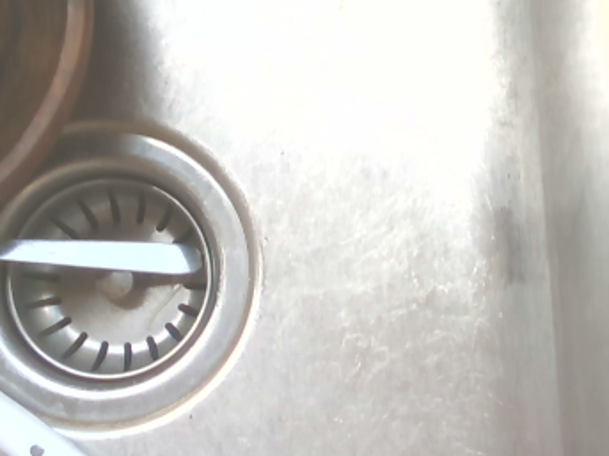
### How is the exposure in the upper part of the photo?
Very bright and overexposed

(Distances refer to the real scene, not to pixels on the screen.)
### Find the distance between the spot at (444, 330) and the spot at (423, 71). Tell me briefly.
Just about 10.3 centimetres.

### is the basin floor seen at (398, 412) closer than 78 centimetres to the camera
Yep

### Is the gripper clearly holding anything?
No, nothing is clearly held

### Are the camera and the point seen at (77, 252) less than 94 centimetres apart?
Yep

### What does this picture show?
It shows the inside of a scratched stainless steel sink from above, with a slotted drain strainer, a pale flat strip lying across it, and part of a round brown object in the upper left corner.

